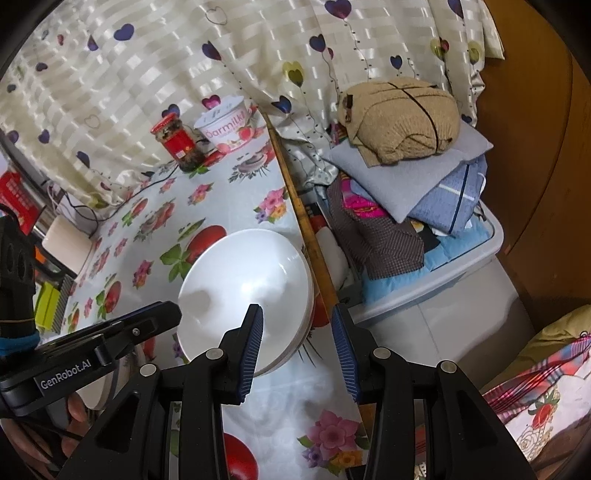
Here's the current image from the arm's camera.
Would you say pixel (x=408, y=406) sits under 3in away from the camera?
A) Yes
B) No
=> A) Yes
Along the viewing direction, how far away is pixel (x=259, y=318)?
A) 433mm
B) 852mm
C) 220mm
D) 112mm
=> D) 112mm
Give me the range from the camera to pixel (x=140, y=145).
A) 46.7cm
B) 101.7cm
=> A) 46.7cm
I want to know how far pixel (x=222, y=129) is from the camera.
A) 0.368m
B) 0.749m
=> A) 0.368m
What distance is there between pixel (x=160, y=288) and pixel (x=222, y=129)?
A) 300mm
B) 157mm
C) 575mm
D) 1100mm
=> A) 300mm
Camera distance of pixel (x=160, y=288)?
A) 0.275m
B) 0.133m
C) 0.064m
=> A) 0.275m
